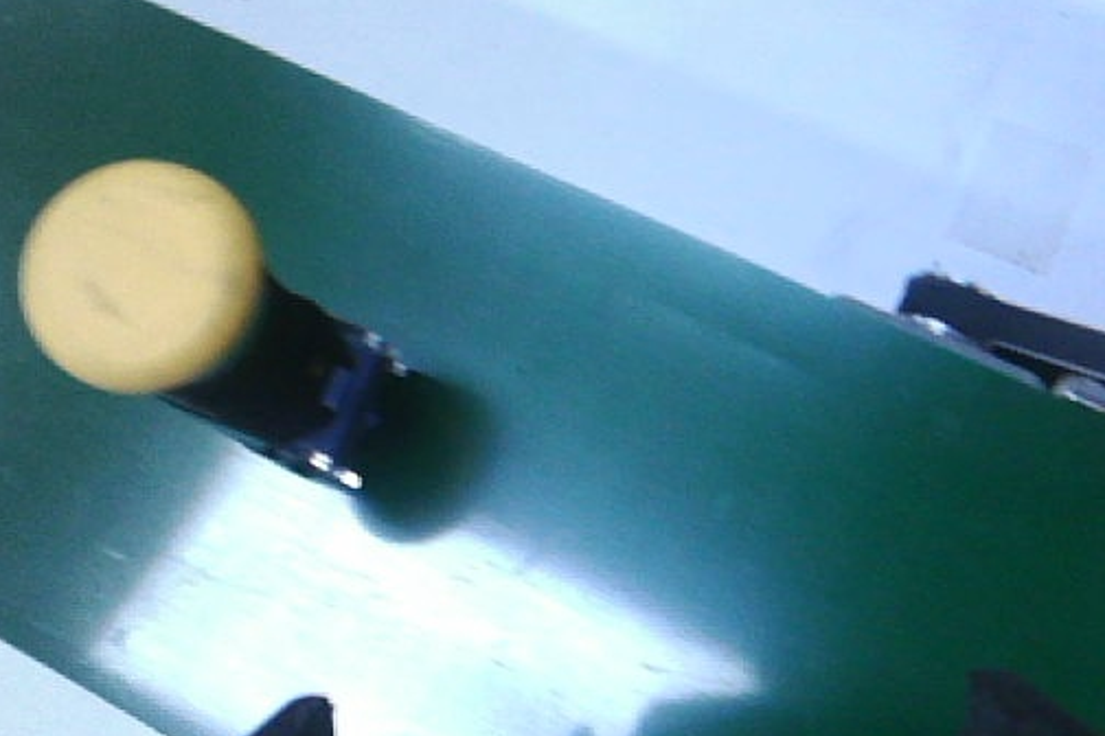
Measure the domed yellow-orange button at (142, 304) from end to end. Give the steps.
True span: about 2.6 cm
Opposite edges: (142, 161), (142, 391)
Span in pixels = 391 - 161 = 230 px
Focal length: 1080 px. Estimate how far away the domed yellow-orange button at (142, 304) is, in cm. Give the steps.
Depth = focal length * true span / span in pixels = 1080 * 2.6 / 230 = 12.2 cm
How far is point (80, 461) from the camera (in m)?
0.24
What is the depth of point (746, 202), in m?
0.32
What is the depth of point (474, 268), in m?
0.24
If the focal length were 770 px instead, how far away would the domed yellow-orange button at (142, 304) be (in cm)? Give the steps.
Depth = focal length * true span / span in pixels = 770 * 2.6 / 230 = 8.7 cm
